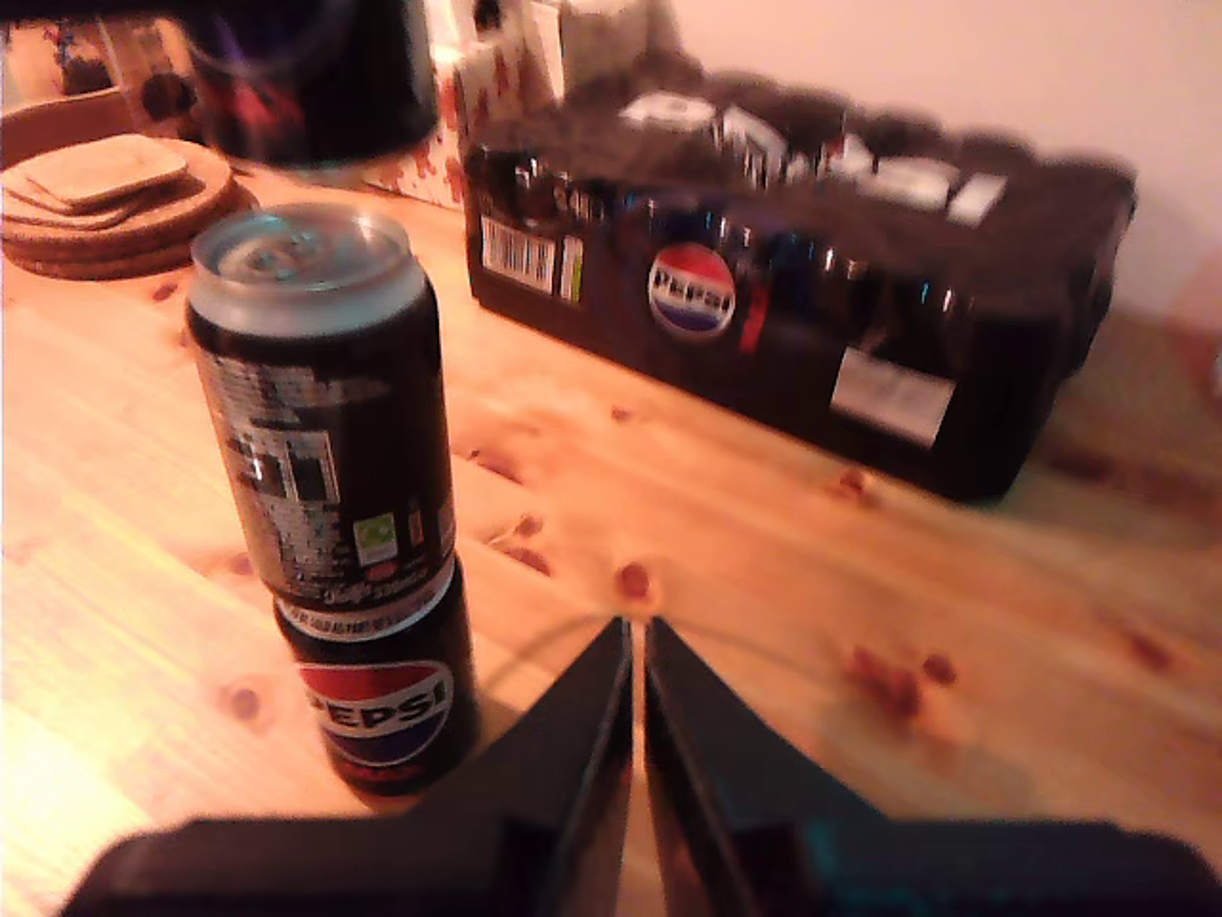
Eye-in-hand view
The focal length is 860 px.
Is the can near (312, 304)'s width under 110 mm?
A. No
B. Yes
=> B
